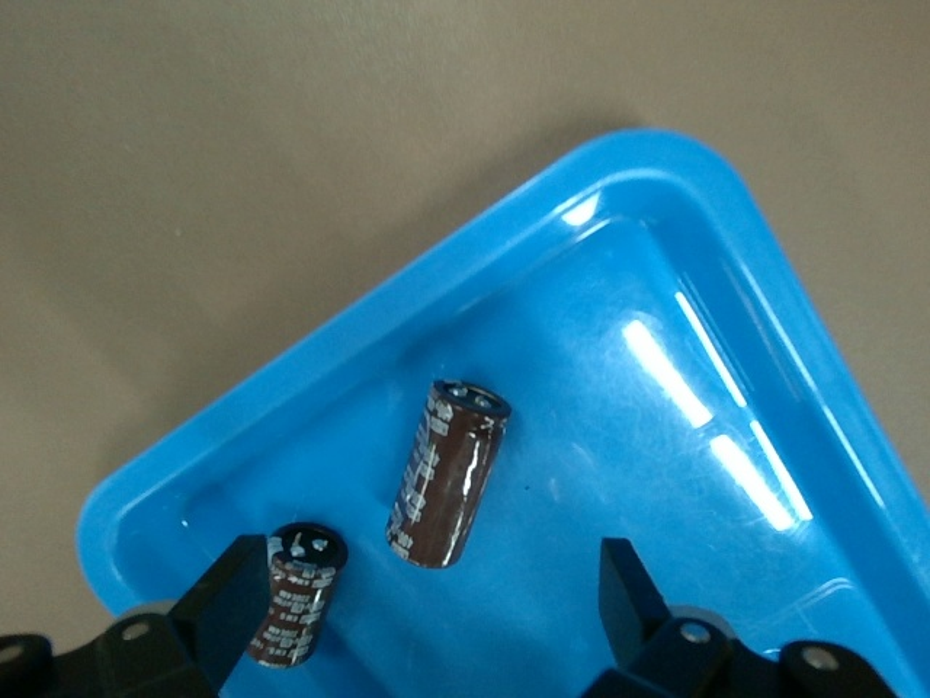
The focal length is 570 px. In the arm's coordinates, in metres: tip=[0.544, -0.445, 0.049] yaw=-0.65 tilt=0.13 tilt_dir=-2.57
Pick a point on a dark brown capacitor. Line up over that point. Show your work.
Dark brown capacitor: at (462, 422)
Spot straight below the gripper: (442, 522)
Error right in the picture ~ 0.008 m
Error up in the picture ~ 0.035 m
Picture right, in the arm's axes = (cos(yaw), sin(yaw)) = (cos(-0.65), sin(-0.65)) = (0.796, -0.605)
Picture up, in the arm's axes = (-sin(yaw), cos(yaw)) = (0.605, 0.796)
Move = error right * picture right + error up * picture up = 0.008 * (0.796, -0.605) + 0.035 * (0.605, 0.796) = (0.028, 0.023) m
New position = tip + move = (0.544, -0.445) + (0.028, 0.023) = (0.572, -0.422) m
Length of the move = sqrt(0.028**2 + 0.023**2) = 0.036 m
Already lined up (within 0.02 m)? 0.036 >= 0.02, so no
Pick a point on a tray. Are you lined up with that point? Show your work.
Tray: at (692, 420)
Spot straight below the gripper: (442, 522)
Error right in the picture ~ 0.091 m
Error up in the picture ~ 0.025 m
Picture right, in the arm's axes = (cos(yaw), sin(yaw)) = (cos(-0.65), sin(-0.65)) = (0.796, -0.605)
Picture up, in the arm's axes = (-sin(yaw), cos(yaw)) = (0.605, 0.796)
Move = error right * picture right + error up * picture up = 0.091 * (0.796, -0.605) + 0.025 * (0.605, 0.796) = (0.088, -0.035) m
New position = tip + move = (0.544, -0.445) + (0.088, -0.035) = (0.632, -0.480) m
Length of the move = sqrt(0.088**2 + (-0.035)**2) = 0.095 m
Lined up (within 0.02 m)? 0.095 >= 0.02, so no
